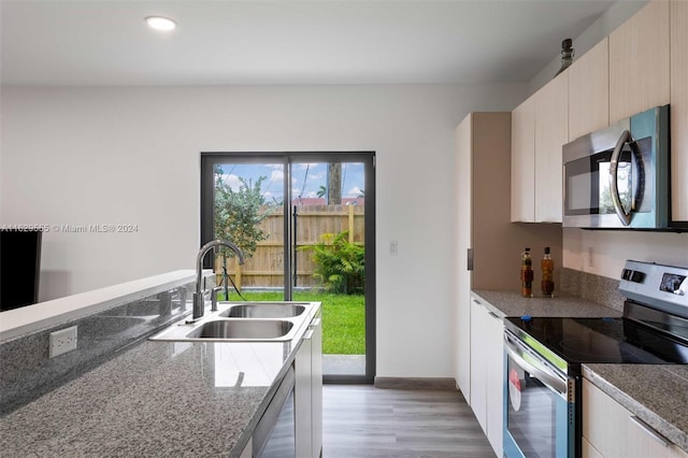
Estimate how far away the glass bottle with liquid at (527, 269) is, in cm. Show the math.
Edges: (527, 247), (527, 297)
Real span ≈ 31.6 cm
Span in pixels = 297 − 247 = 50 px
Focal length ≈ 410 px
Depth = focal length × real span / span in pixels = 410 × 31.6 / 50 = 259.1 cm
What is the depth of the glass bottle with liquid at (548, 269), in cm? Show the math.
Edges: (547, 246), (548, 297)
Real span ≈ 31.7 cm
Span in pixels = √((548 − 547)² + (297 − 246)²) = 51 px
Depth = focal length × real span / span in pixels = 410 × 31.7 / 51 = 254.8 cm
